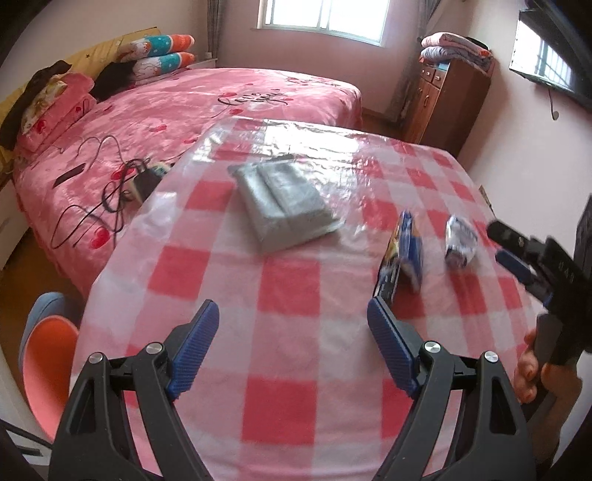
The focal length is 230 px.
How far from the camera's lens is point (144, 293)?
0.592 ft

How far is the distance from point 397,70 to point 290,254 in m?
2.559

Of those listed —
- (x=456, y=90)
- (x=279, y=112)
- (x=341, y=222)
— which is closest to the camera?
(x=341, y=222)

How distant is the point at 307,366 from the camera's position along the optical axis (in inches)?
6.37

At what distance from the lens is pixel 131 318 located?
16.1 cm

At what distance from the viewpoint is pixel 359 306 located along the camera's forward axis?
19.9 cm

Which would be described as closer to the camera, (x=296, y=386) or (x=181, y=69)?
(x=296, y=386)

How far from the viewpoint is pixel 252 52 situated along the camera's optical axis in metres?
1.969

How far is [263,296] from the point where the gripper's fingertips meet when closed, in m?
0.074

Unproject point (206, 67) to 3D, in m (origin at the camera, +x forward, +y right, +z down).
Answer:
(1.870, -0.983, -1.966)

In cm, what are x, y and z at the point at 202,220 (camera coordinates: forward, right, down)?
(24.5, -10.4, -2.4)

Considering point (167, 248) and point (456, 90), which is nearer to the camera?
point (167, 248)

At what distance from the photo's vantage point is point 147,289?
184 mm

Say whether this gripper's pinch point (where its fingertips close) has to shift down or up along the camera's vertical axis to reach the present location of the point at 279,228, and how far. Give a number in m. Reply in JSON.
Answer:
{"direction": "up", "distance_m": 0.048}

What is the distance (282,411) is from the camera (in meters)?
0.137

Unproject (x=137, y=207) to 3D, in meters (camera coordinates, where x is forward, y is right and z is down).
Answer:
(0.376, -0.314, -0.070)

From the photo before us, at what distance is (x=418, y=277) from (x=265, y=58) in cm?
285.9

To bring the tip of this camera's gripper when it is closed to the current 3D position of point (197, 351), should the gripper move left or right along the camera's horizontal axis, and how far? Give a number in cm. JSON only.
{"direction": "left", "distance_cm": 4.1}

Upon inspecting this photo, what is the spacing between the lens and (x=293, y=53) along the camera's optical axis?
1.889 m

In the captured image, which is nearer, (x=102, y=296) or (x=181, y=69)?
(x=102, y=296)

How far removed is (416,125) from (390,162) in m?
1.519

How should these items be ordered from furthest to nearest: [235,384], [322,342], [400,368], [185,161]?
[185,161], [322,342], [235,384], [400,368]

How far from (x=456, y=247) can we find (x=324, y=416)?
0.777 feet

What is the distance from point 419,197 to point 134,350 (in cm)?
41.5

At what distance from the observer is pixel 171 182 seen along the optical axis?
269 millimetres

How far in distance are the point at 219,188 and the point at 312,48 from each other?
2.548 meters

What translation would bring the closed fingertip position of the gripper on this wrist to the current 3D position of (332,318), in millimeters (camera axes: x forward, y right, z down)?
(59, 34, 33)
